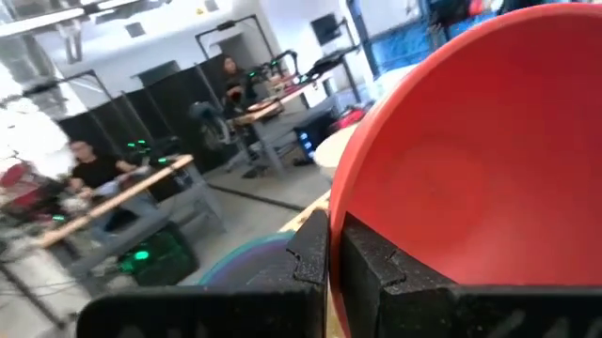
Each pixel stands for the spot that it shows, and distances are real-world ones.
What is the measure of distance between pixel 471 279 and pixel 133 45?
440.7cm

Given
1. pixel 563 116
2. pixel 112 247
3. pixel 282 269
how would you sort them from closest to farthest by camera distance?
pixel 282 269 < pixel 563 116 < pixel 112 247

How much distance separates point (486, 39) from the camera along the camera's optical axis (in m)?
0.105

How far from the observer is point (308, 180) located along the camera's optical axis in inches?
143.08

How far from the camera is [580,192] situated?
13.6 cm

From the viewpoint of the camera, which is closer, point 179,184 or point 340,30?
point 179,184

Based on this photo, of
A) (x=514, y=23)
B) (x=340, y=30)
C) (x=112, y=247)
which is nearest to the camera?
(x=514, y=23)

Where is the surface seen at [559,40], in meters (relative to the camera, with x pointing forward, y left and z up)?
(0.109, -0.092, 0.047)

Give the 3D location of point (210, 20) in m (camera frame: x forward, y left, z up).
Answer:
(3.945, 1.218, 1.981)

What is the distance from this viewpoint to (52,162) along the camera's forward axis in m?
3.151

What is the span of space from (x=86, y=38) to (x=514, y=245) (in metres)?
4.502

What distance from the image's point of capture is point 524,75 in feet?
0.393

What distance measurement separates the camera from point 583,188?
0.136 meters

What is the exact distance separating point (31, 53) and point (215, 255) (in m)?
3.037

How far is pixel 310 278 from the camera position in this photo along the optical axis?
0.198 ft

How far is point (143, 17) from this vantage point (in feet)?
12.019

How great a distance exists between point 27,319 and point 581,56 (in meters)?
3.139

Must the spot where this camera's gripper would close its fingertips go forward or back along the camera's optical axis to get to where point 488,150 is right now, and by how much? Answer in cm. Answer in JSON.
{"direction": "forward", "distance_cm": 2.9}

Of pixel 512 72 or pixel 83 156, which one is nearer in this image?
pixel 512 72

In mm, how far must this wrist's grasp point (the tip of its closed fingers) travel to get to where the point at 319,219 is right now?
14

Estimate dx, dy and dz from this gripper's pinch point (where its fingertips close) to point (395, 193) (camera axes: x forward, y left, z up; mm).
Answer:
(24, -30, 9)

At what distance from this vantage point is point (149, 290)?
3.5cm

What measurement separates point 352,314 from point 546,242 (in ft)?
0.386

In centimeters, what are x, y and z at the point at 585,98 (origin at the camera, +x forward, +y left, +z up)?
(12.3, -11.5, 3.0)

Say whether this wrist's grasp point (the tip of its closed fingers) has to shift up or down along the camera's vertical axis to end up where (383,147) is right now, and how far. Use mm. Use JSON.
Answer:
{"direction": "up", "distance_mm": 29}

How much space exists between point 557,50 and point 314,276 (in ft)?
0.407
